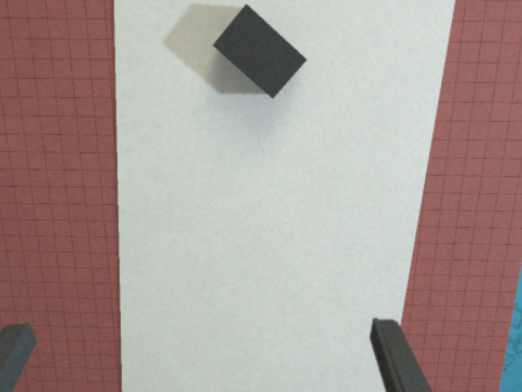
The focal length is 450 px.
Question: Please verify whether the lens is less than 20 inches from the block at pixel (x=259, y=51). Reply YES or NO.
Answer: YES.

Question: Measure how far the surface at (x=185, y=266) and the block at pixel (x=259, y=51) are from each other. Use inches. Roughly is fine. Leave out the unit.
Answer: 6

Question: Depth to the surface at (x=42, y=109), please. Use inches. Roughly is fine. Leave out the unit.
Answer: 12

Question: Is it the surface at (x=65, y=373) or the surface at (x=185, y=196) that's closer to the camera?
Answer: surface at (x=185, y=196)

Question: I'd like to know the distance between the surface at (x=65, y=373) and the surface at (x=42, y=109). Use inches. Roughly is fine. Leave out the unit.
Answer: 8

